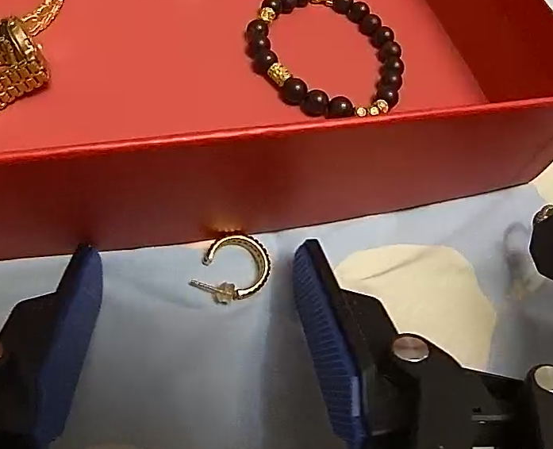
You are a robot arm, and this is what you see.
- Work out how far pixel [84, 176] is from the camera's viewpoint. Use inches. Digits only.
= 3.6
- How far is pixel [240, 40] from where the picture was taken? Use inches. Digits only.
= 6.7
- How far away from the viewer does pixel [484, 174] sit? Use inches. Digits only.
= 5.6
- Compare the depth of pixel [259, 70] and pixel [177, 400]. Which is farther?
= pixel [259, 70]
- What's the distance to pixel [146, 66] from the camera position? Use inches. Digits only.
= 6.2
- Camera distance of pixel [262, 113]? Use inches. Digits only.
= 6.1
